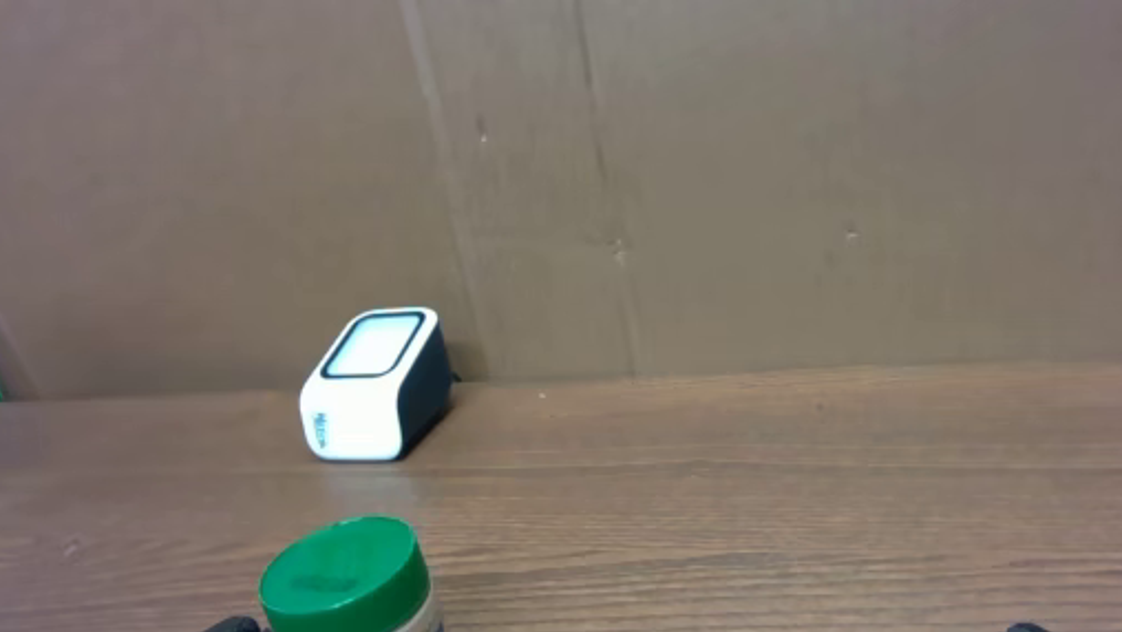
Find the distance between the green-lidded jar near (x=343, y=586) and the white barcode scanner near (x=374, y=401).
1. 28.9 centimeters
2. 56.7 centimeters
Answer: 1
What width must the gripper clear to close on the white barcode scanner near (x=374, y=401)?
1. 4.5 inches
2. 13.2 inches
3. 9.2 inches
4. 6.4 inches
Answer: 1
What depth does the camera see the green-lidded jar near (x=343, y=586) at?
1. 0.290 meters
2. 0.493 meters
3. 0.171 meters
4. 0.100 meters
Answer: 1
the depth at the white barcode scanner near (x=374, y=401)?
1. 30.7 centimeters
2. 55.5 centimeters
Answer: 2
